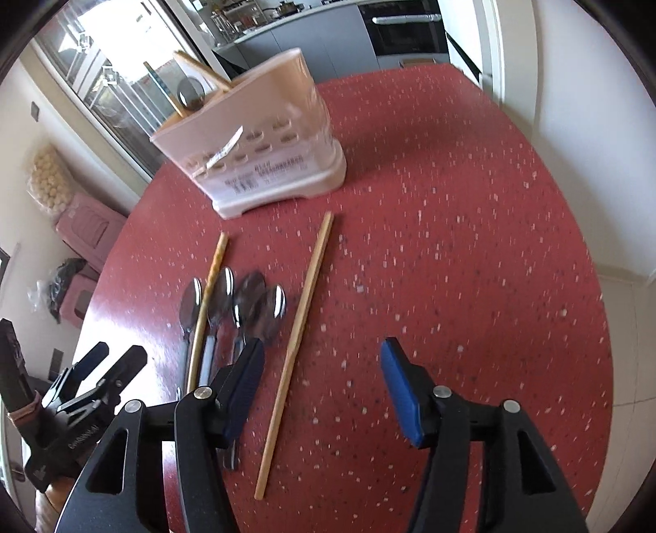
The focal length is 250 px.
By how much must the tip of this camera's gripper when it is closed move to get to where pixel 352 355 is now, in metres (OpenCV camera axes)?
(0.019, 0.012, 0.028)

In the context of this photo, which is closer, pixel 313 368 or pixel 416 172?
pixel 313 368

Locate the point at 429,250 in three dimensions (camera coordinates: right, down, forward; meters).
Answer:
(0.078, -0.022, 0.171)

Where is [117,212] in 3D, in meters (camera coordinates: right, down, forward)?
(-1.216, -0.405, 1.096)

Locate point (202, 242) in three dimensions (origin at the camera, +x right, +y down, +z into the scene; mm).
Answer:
(-140, -45, 274)

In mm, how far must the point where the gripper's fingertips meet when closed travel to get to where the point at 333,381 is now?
38

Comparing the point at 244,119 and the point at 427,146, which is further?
the point at 427,146

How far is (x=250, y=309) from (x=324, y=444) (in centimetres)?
11.7

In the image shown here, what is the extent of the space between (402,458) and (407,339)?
0.247 feet

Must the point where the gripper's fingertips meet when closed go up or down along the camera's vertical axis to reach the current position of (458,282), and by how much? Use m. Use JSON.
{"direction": "up", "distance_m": 0.035}

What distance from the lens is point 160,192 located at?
43.5cm

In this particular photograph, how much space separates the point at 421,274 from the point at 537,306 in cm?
8.9

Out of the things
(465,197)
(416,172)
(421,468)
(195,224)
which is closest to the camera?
(421,468)

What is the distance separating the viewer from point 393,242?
0.184 meters

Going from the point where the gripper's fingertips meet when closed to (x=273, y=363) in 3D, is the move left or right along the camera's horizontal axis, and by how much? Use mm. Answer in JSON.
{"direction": "left", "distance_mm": 35}

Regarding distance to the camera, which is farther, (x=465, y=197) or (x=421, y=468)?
(x=465, y=197)

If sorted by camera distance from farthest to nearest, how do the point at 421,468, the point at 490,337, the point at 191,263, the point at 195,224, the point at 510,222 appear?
the point at 195,224 → the point at 191,263 → the point at 510,222 → the point at 490,337 → the point at 421,468

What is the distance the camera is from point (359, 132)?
0.273 m

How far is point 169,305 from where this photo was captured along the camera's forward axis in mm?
246

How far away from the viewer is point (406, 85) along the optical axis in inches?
12.26

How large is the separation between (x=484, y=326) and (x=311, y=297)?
0.405 feet

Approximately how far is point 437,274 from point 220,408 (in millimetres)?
152

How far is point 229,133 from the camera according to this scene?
17.2cm

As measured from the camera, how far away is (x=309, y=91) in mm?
157

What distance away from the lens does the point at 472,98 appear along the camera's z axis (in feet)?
0.799

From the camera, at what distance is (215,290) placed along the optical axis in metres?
0.216

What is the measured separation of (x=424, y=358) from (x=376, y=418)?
47 mm
